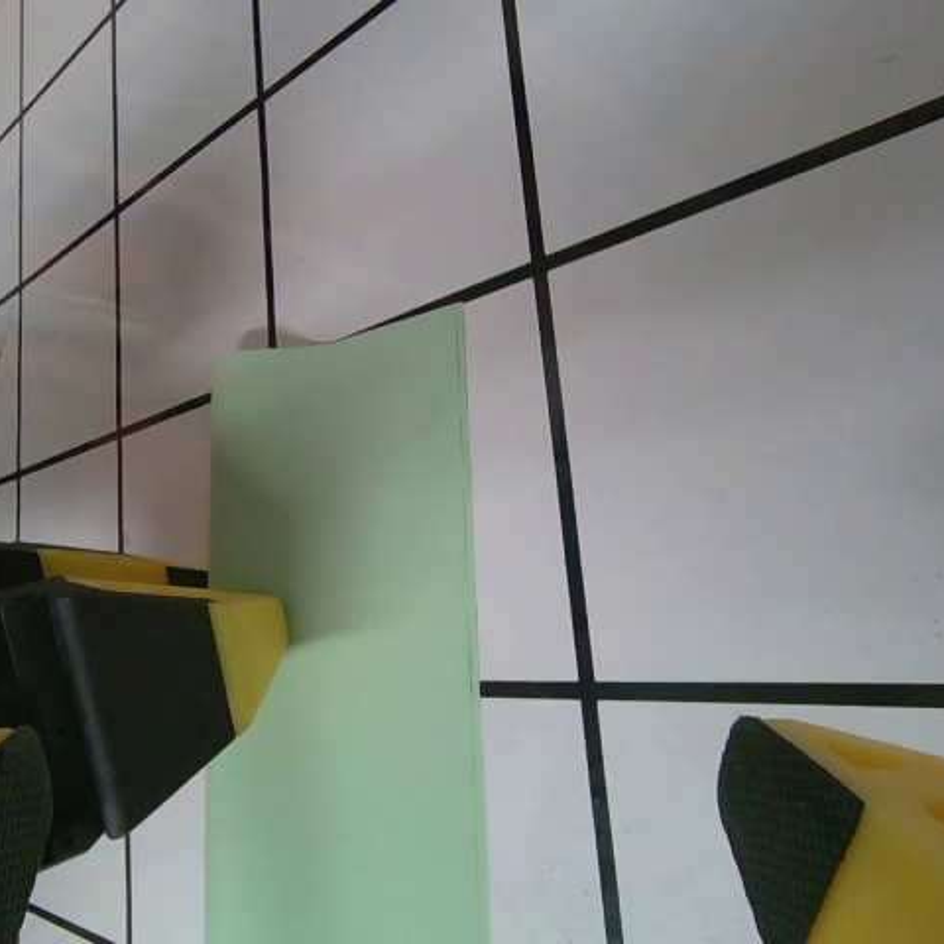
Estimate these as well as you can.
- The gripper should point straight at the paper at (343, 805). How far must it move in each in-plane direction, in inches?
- 0.4 in left, then 4.2 in down
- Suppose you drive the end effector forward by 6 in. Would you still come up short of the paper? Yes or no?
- No
